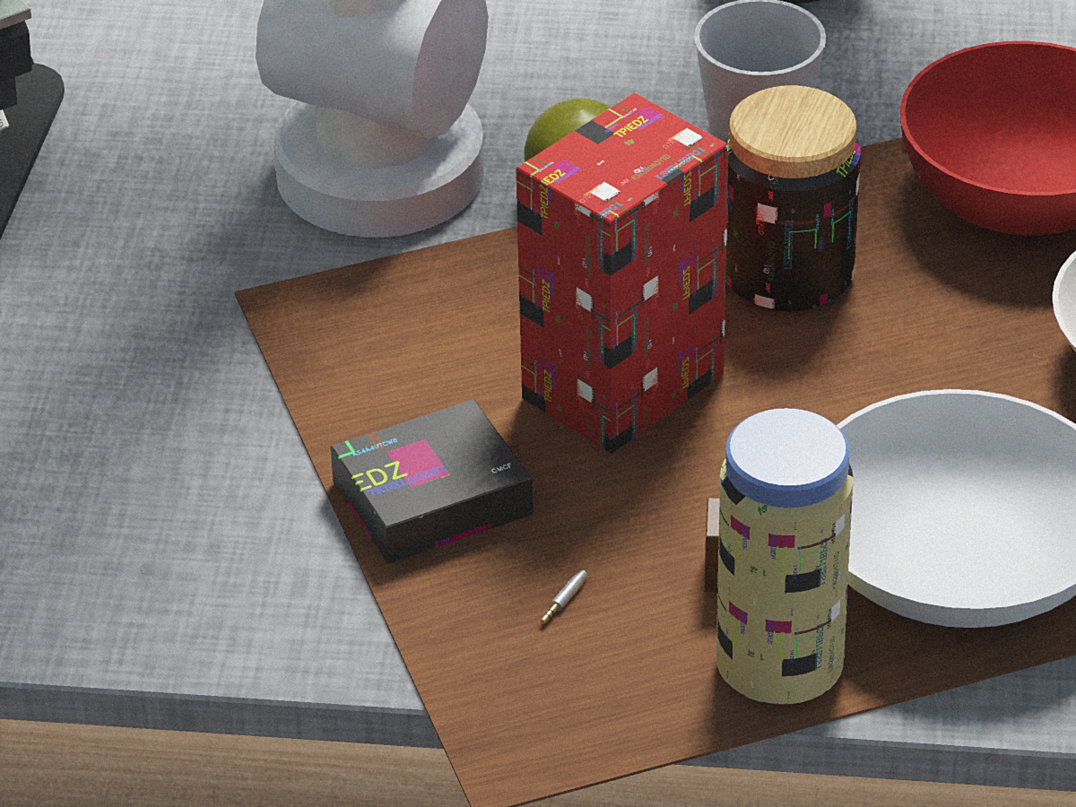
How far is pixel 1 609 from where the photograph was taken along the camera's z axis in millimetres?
1955

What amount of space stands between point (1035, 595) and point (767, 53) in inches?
17.83

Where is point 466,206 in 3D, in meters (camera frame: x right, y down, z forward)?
(-0.043, -0.118, 2.209)

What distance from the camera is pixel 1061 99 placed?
87.66 inches

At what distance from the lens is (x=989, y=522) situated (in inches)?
78.10

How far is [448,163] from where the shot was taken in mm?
2183

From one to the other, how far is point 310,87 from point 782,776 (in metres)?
1.033

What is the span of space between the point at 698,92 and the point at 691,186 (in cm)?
33.1

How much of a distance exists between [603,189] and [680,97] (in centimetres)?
35.2

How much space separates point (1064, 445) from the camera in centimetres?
198.4

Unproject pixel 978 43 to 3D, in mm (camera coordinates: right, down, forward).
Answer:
(277, -226, 2326)

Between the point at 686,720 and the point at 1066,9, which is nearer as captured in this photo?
the point at 686,720

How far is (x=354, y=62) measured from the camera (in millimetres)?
2119

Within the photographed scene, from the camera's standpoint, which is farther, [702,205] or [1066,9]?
[1066,9]

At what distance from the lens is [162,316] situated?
84.07 inches

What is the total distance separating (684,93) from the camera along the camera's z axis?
2291 millimetres

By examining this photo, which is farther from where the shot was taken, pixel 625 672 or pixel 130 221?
pixel 130 221
